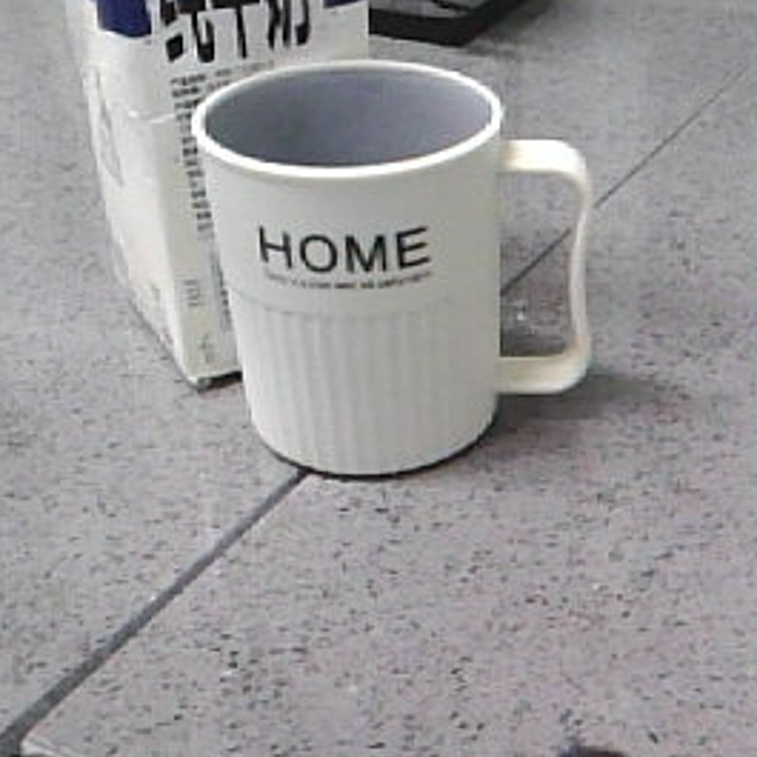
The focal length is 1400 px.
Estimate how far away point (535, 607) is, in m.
0.361
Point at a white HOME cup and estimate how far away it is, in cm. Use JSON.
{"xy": [349, 172], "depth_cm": 34.6}
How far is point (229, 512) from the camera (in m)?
0.393
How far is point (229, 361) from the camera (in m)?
0.443
